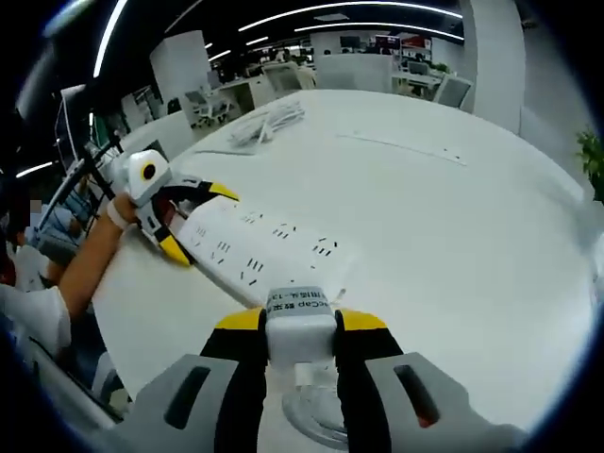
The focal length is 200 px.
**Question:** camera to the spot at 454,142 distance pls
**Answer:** Depth: 34.9cm.

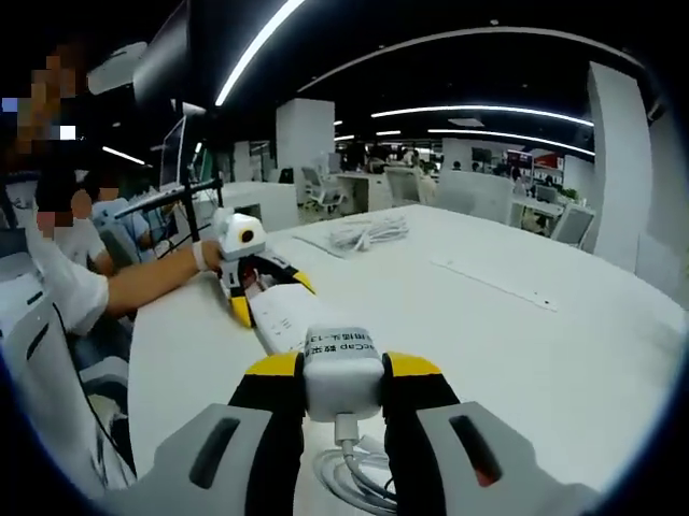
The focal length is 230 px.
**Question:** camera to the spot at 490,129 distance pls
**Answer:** Depth: 415.5cm.

